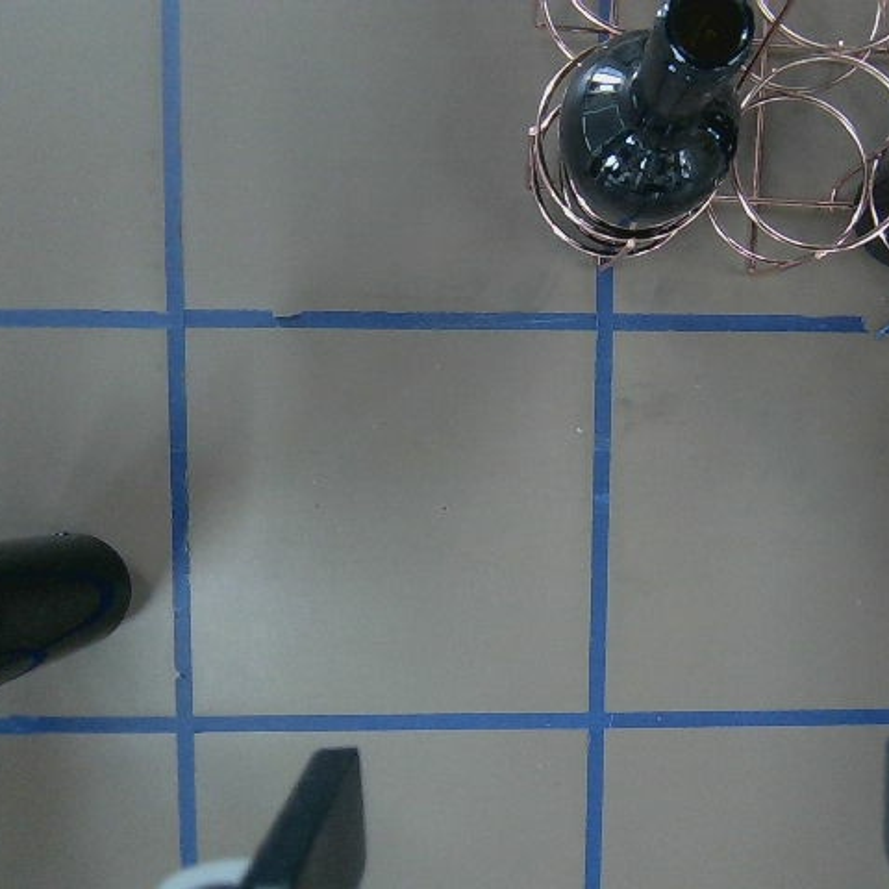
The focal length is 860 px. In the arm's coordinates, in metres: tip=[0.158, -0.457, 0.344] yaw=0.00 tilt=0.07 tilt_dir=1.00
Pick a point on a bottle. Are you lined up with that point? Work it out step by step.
Bottle: at (651, 106)
Spot straight below the gripper: (556, 521)
Offset right in the image ≈ 0.027 m
Offset up in the image ≈ 0.167 m
Image right, in the arm's axes = (cos(yaw), sin(yaw)) = (cos(0.00), sin(0.00)) = (1.000, 0.000)
Image up, in the arm's axes = (-sin(yaw), cos(yaw)) = (0.000, 1.000)
Move = offset right × image right + offset up × image up = 0.027 × (1.000, 0.000) + 0.167 × (0.000, 1.000) = (0.027, 0.167) m
Goal = tip + move = (0.158, -0.457) + (0.027, 0.167) = (0.185, -0.290) m
Length of the move = √(0.027² + 0.167²) = 0.169 m
Lined up (within 0.02 m)? 0.169 ≥ 0.02, so no
